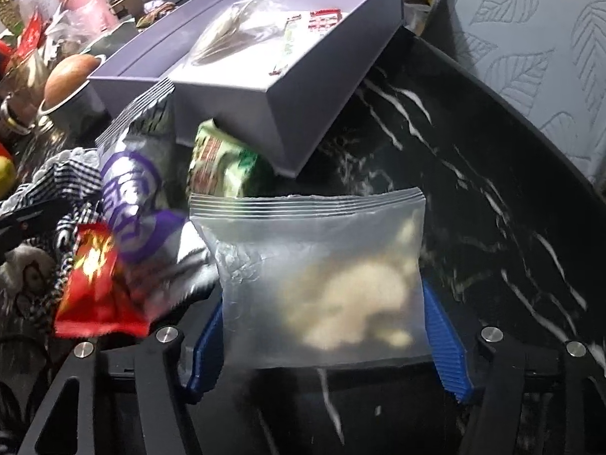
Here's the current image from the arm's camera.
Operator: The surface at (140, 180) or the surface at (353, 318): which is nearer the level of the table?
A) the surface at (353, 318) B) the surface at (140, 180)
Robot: A)
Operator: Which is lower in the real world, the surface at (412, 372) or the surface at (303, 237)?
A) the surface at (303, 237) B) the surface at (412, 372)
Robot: B)
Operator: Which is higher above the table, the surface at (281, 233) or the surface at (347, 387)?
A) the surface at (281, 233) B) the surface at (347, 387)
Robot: A)
